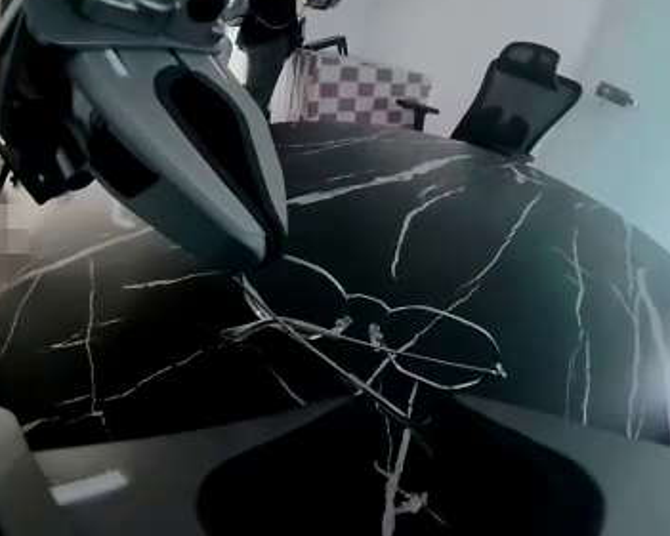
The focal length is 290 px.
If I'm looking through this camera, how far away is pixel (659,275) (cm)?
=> Around 22.2 centimetres.
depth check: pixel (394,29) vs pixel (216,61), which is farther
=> Pixel (394,29).
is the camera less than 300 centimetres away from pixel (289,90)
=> Yes.
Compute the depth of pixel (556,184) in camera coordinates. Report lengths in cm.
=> Around 42.1 centimetres.
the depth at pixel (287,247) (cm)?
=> Around 21.4 centimetres.
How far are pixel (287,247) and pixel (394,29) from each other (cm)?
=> Around 271.5 centimetres.
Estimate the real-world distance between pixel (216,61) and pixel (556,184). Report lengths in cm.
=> Around 55.8 centimetres.
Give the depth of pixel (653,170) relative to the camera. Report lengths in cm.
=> Around 77.1 centimetres.
